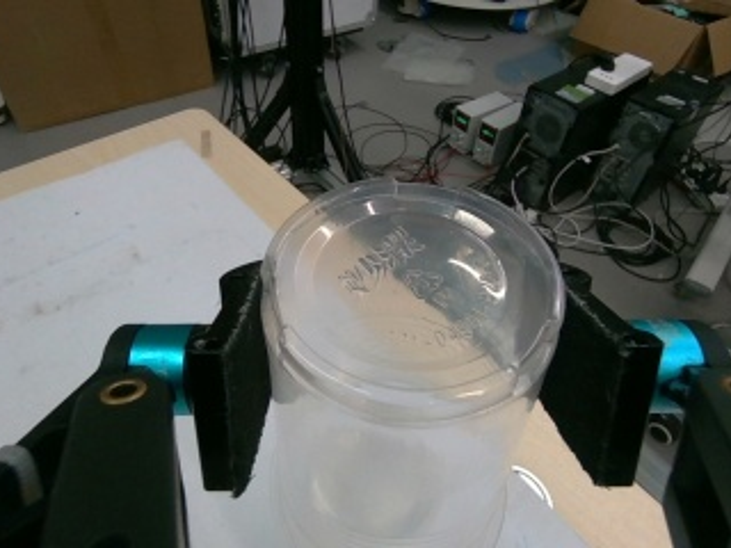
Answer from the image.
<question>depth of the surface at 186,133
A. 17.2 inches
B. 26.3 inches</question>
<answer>B. 26.3 inches</answer>
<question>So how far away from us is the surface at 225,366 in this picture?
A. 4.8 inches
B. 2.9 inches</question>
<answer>B. 2.9 inches</answer>
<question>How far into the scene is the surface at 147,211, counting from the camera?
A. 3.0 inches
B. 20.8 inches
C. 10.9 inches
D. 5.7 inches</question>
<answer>B. 20.8 inches</answer>
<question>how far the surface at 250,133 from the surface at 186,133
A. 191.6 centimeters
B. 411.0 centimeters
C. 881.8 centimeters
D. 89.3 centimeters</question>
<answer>D. 89.3 centimeters</answer>
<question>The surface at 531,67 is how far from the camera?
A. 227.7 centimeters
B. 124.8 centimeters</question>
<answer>A. 227.7 centimeters</answer>
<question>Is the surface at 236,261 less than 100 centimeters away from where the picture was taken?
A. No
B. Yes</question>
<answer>B. Yes</answer>
